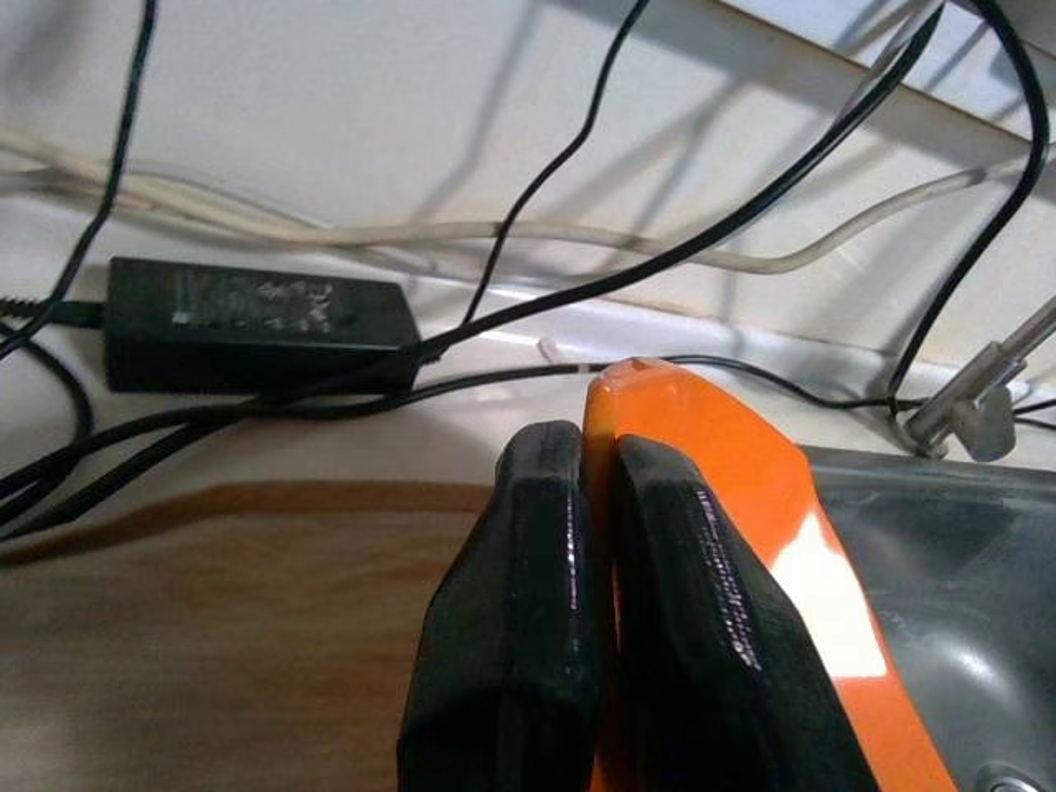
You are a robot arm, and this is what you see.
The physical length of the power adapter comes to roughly thirteen centimetres.
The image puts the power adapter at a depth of twenty-nine centimetres.
